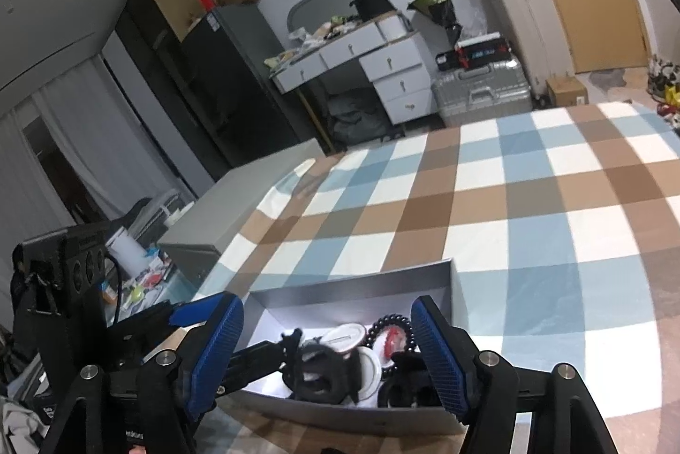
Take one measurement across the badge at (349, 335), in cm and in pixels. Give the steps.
Physical size ≈ 3.6 cm
Endpoints: (324, 345), (366, 330)
Size in the image = sqrt((366 - 324)^2 + (345 - 330)^2) = 45 px
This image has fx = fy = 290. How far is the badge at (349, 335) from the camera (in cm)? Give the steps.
Depth = focal length * physical size / size in the image = 290 * 3.6 / 45 = 23.2 cm
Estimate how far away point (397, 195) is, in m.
0.383
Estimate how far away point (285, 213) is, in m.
0.524
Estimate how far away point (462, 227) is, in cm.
27.4
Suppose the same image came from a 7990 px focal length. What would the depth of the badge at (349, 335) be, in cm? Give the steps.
Depth = focal length * physical size / size in the image = 7990 * 3.6 / 45 = 639.2 cm
